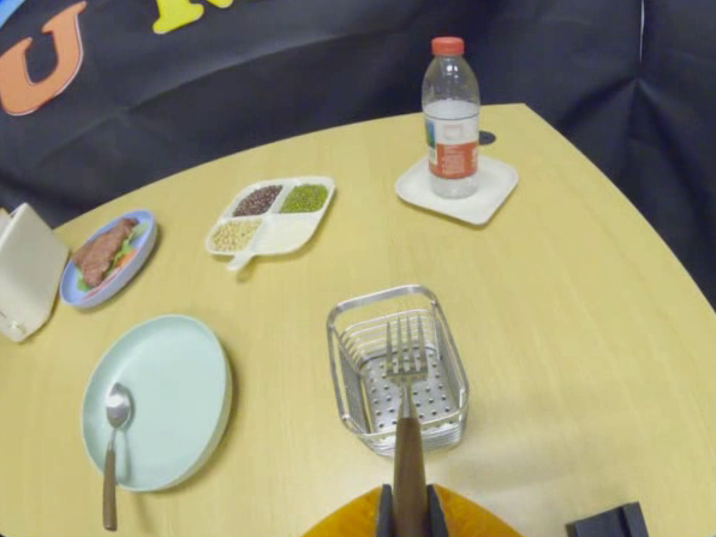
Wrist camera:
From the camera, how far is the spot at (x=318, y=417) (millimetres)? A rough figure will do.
roughly 295 millimetres
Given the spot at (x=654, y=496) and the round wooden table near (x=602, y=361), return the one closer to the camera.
the spot at (x=654, y=496)
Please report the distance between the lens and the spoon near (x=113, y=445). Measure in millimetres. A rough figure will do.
roughly 302 millimetres
